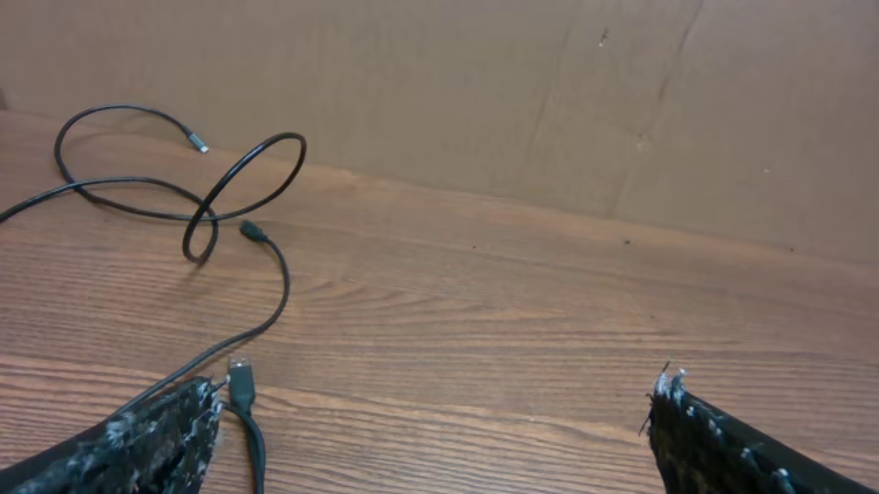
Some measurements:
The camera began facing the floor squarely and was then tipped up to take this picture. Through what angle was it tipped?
59 deg

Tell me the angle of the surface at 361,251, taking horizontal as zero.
0 deg

